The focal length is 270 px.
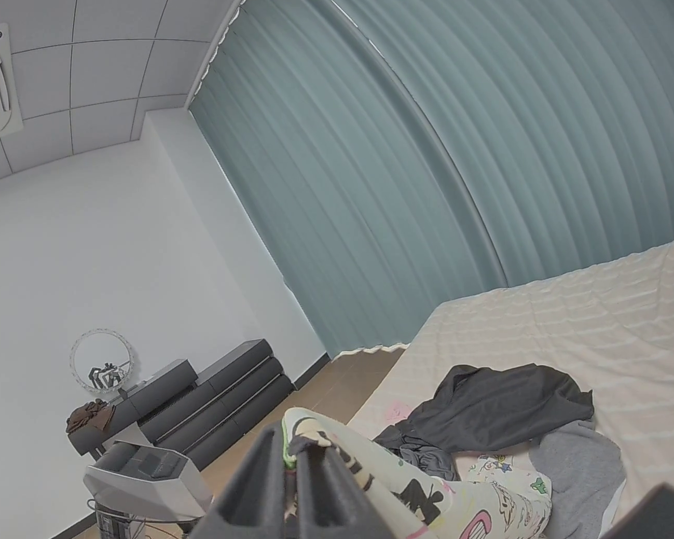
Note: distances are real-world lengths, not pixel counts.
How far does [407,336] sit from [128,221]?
2.527 m

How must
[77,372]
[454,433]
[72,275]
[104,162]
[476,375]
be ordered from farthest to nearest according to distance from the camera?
[104,162], [72,275], [77,372], [476,375], [454,433]

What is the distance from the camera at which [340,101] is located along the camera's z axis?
1.515 m

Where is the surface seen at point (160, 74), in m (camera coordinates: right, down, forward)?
(-1.386, -1.685, 1.641)

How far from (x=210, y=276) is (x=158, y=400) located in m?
1.183

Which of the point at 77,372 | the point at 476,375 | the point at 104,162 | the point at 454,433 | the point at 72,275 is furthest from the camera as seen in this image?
the point at 104,162

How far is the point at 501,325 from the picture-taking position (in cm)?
95.7

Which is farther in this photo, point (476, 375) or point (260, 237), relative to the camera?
point (260, 237)

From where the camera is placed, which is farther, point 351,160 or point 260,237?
point 260,237

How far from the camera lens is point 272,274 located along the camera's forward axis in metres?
2.375

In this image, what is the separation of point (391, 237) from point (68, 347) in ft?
8.072

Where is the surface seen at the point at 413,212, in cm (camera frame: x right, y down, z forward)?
(45.8, -33.6, 159.2)

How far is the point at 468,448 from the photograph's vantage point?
19.05 inches

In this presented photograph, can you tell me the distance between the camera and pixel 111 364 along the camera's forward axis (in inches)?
58.56

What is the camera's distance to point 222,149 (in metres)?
2.228

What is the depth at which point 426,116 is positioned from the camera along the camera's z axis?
4.298ft

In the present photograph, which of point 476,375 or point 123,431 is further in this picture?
point 123,431

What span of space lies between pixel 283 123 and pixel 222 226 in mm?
990

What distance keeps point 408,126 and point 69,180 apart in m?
2.733

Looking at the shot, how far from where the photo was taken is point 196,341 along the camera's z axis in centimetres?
203.2

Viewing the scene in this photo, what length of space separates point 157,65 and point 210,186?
1.155 metres

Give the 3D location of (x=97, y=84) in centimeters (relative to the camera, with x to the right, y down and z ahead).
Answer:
(-171.8, -146.3, 127.0)

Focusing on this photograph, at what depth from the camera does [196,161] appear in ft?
7.030
